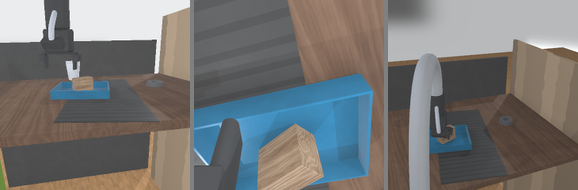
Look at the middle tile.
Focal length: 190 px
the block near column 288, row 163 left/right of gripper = left
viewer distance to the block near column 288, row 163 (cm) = 22.0
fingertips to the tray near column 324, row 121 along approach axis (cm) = 11.6
